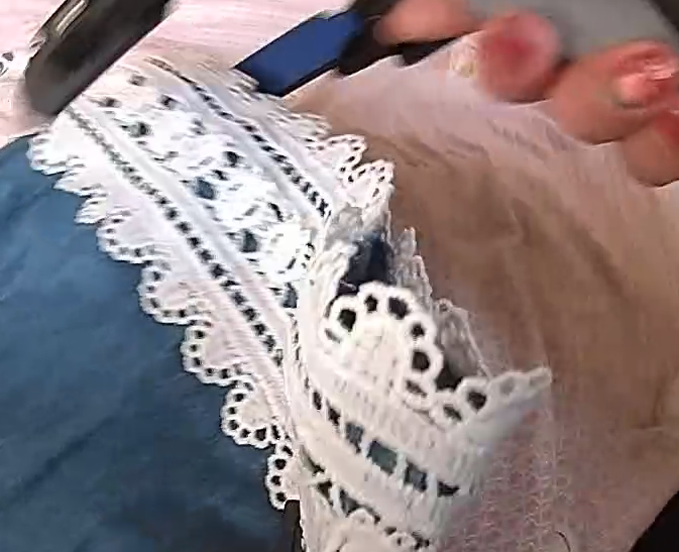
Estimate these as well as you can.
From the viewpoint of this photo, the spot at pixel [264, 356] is 139 millimetres away.
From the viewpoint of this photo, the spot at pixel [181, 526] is 112 millimetres away.
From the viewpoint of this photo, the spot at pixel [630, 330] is 188 millimetres away.
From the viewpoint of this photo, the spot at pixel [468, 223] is 205 millimetres away.
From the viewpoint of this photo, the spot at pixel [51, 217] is 165 millimetres away.
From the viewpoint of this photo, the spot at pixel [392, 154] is 238 millimetres away.
